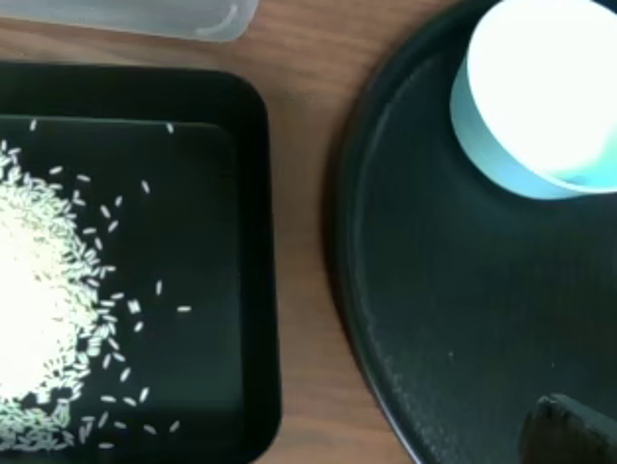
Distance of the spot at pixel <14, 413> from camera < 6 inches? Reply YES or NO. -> NO
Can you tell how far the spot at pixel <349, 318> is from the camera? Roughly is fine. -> about 13 inches
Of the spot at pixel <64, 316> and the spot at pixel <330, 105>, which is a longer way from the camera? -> the spot at pixel <330, 105>
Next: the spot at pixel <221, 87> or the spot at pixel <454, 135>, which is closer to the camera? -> the spot at pixel <221, 87>
